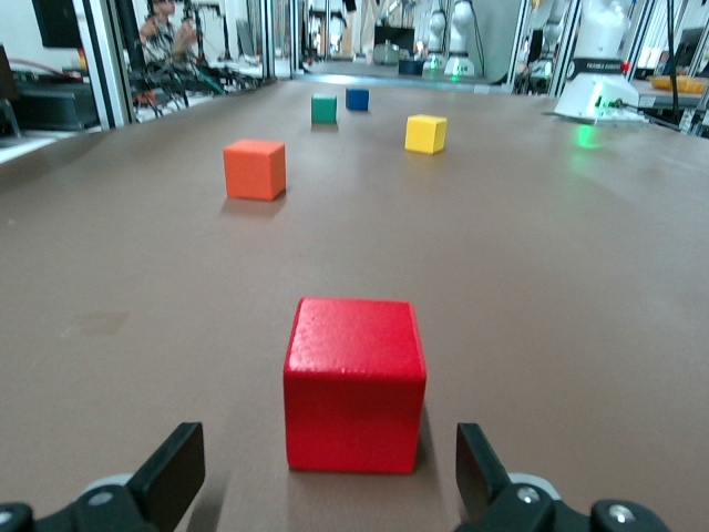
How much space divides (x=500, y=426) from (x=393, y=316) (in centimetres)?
7.0

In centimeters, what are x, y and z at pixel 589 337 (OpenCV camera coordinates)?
(13.5, 3.9, 24.8)

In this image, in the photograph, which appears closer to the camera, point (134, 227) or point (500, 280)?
point (500, 280)

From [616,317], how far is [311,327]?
211 millimetres

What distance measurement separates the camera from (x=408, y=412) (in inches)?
5.84

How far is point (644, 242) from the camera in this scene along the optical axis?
0.39 meters

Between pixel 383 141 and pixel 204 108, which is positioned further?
pixel 204 108

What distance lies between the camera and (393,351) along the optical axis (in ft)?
0.50

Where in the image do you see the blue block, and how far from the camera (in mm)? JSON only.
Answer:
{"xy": [357, 99], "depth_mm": 1068}

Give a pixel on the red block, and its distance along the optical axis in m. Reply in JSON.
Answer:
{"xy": [355, 381], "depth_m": 0.143}

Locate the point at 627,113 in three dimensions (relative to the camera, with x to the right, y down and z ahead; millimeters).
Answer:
(680, -397, 1074)

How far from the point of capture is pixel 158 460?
0.403 feet

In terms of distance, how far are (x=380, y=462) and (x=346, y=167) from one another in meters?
0.45

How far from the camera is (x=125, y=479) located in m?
0.15

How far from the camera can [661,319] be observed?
270mm

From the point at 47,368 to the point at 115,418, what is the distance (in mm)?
55

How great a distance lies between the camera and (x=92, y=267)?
292 millimetres

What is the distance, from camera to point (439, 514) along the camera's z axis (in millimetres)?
149

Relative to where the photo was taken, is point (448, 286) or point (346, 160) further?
point (346, 160)
